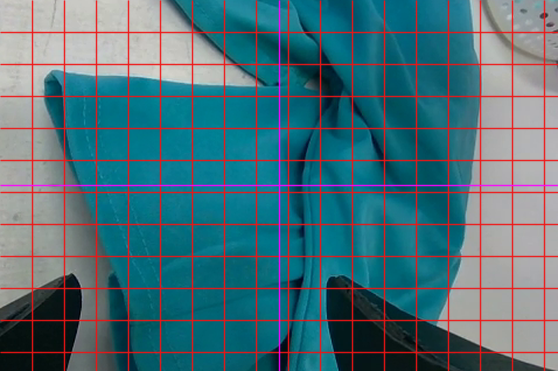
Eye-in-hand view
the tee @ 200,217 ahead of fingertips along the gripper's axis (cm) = 4
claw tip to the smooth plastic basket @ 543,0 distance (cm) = 43
